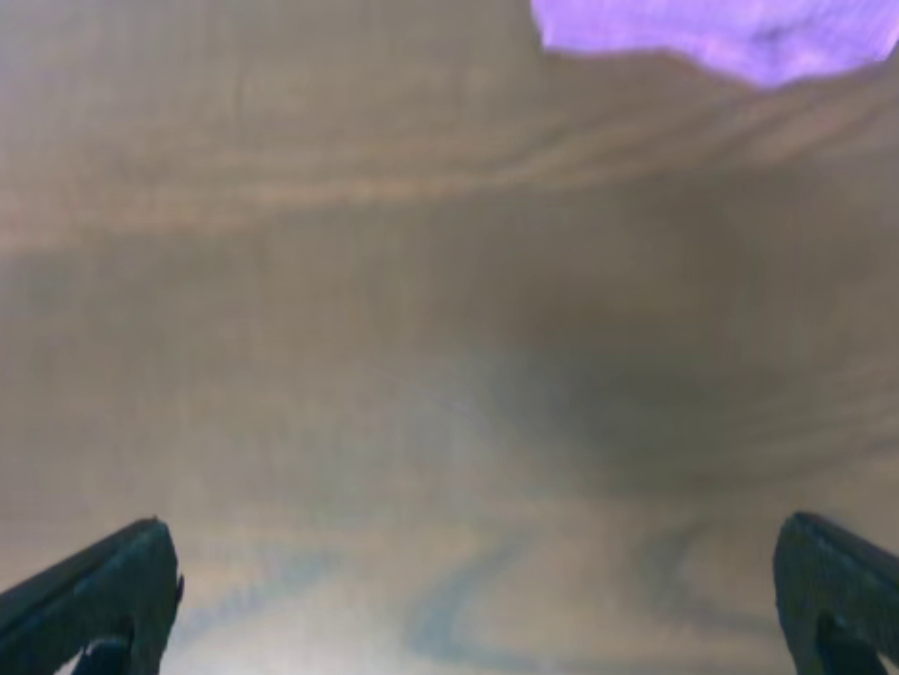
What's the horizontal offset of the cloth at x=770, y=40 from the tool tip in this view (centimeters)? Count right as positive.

+17

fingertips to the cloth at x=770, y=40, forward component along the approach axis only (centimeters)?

31

